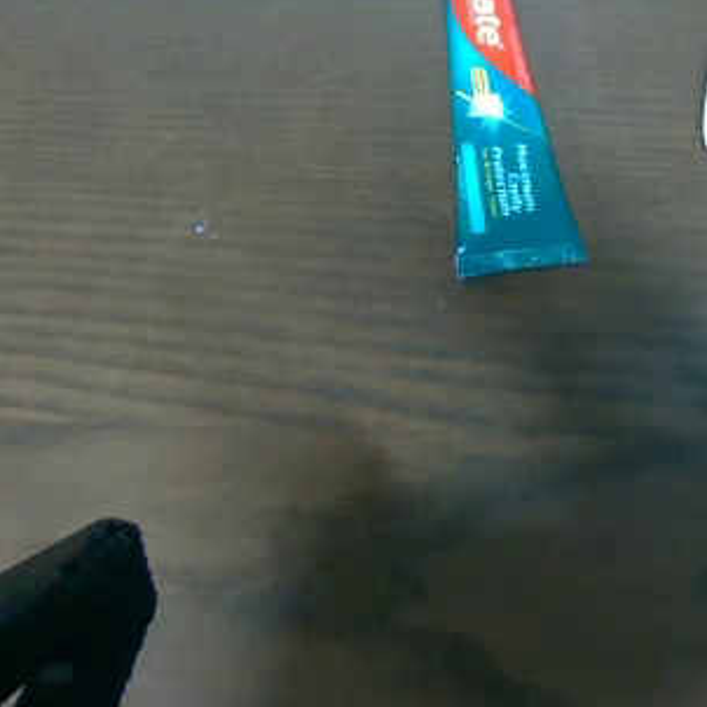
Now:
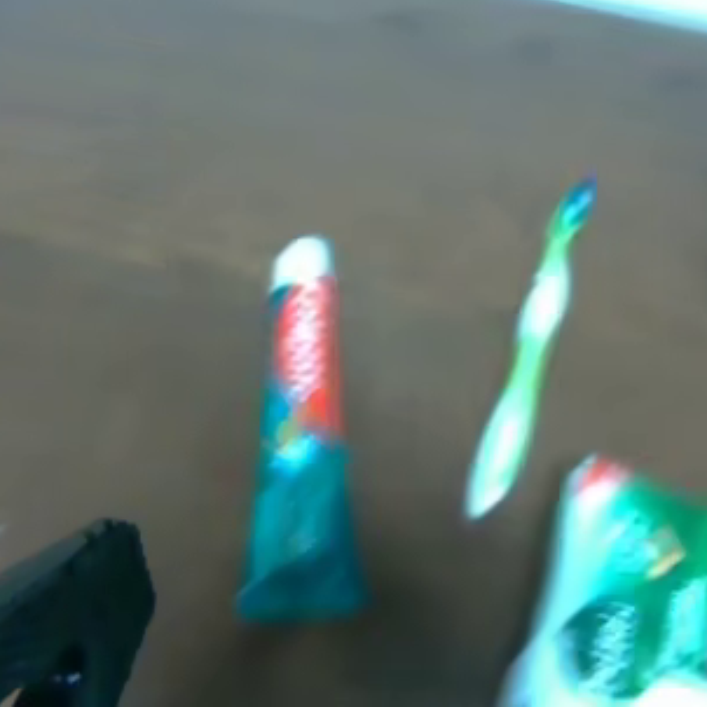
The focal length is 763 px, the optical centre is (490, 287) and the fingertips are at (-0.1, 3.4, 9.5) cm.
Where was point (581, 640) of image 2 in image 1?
out of view
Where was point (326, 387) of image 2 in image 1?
[511, 28]
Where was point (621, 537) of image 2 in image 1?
out of view
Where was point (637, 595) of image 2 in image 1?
out of view
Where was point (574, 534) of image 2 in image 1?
out of view
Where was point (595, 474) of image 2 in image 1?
out of view
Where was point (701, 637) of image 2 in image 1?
out of view
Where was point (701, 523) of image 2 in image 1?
out of view
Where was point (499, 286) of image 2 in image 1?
out of view
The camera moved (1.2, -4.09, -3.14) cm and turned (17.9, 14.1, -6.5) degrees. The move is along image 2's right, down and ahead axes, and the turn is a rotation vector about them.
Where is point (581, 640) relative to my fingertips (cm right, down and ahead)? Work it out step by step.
Same point in image 1: out of view, so can't triangulate
Estimated depth: about 21.0 cm
Right of the camera = (x - centre x) * depth / focal length = (581 - 490) * 21.0 / 763 = 2.5 cm
Down from the camera = (y - centre y) * depth / focal length = (640 - 287) * 21.0 / 763 = 9.7 cm
From the fingertips = (right, down, depth) - fingertips = (2.5, 9.7, 21.0) - (-0.1, 3.4, 9.5) = (2.6, 6.3, 11.5) cm
Between the fingers? no
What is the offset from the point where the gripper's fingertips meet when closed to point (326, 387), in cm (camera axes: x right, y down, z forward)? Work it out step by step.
Same point in image 1: (511, 28)
Lens distortion: small
With the camera's turn undone = (511, 28) rotated by (-17.9, -14.1, 6.5) degrees = (339, 267)
Disparity in y = 267 - 387 = -120 px
Pixels from centre = 267 - 287 = -20 px
Depth = (focal length * move down - pixels from centre * move ahead) / disparity = (763 * (-4.09) - (-20) * (-3.14)) / (-120) = (-3120.67 - 62.8) / (-120) = -3183.47 / (-120) = 26.5 cm
Right of the camera = (x - centre x) * depth / focal length = (326 - 490) * 26.5 / 763 = -5.7 cm
Down from the camera = (y - centre y) * depth / focal length = (387 - 287) * 26.5 / 763 = 3.5 cm
From the fingertips = (right, down, depth) - fingertips = (-5.7, 3.5, 26.5) - (-0.1, 3.4, 9.5) = (-5.6, 0.1, 17.0) cm
Between the fingers? no
